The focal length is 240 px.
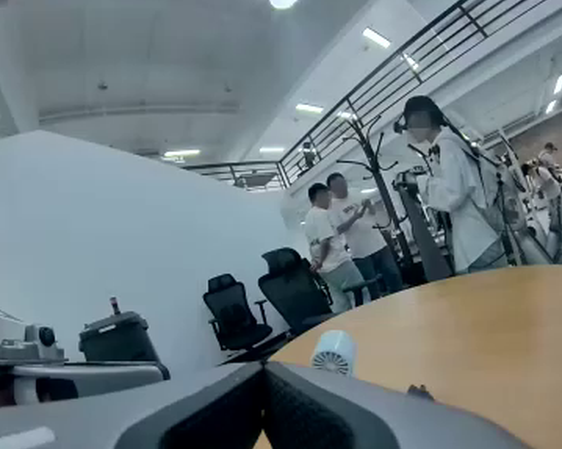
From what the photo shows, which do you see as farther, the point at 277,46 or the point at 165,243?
the point at 277,46

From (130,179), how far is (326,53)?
376.2cm

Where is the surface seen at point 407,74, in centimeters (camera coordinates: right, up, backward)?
(190.5, 229.2, -305.1)

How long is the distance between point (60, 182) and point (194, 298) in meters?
1.821

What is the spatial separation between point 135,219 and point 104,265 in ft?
1.835

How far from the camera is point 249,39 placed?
3.303 m

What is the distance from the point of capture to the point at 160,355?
1.862m

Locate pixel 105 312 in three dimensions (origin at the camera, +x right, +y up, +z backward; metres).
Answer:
(-1.563, -0.755, -1.697)

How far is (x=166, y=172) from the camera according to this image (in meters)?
2.573

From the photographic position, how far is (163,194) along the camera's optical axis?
2462 millimetres

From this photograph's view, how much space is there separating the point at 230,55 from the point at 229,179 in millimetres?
2259

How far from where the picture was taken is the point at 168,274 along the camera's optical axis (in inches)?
87.28

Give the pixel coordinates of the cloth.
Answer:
[418, 391]

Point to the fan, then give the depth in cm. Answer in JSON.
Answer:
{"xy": [334, 354], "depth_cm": 27.1}

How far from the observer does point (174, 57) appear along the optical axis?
3.178m

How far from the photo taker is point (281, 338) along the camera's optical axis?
2572 millimetres

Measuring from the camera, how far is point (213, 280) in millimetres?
2416

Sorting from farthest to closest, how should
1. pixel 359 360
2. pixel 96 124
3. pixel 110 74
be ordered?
pixel 96 124 → pixel 110 74 → pixel 359 360

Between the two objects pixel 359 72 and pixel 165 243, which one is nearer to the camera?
pixel 165 243
